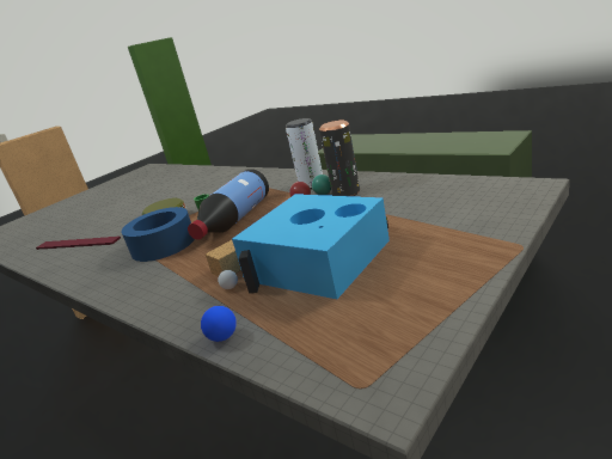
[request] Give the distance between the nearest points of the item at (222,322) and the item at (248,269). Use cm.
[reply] 6.6 centimeters
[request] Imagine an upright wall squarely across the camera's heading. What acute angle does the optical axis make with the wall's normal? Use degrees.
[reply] 24°
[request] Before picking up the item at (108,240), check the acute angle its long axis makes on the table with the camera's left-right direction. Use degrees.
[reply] 16°
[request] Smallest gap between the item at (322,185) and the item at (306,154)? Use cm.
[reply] 2.3 centimeters
